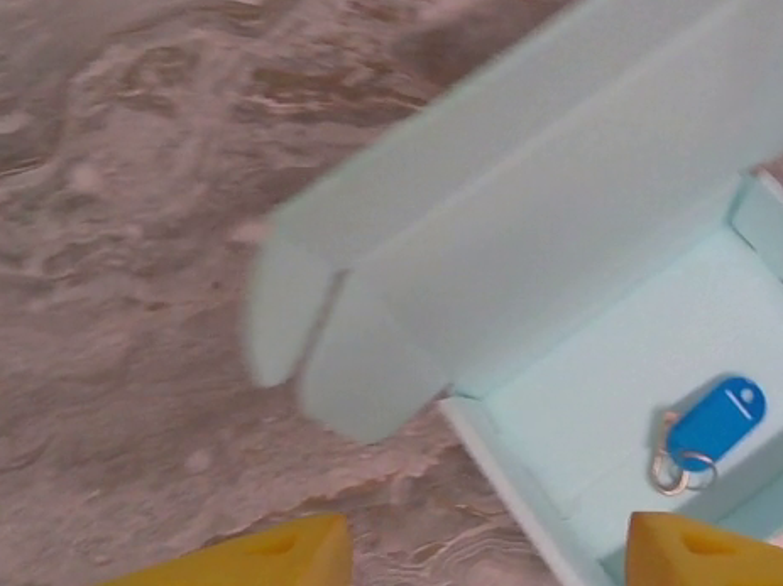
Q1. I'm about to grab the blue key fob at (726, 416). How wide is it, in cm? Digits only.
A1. 2.1

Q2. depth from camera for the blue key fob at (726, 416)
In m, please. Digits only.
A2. 0.271

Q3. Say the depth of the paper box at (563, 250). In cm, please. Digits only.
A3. 22.9

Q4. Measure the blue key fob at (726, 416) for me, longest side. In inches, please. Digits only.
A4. 1.9

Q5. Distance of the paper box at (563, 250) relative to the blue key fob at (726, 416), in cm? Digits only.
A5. 10.5

